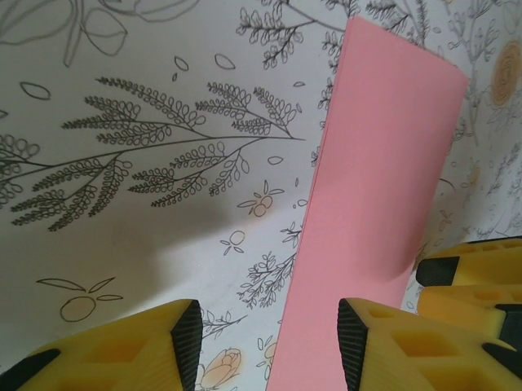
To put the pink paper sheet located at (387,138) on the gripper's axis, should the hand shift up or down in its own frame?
up
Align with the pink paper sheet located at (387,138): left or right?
right
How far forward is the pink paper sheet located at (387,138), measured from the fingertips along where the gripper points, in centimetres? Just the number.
7.4
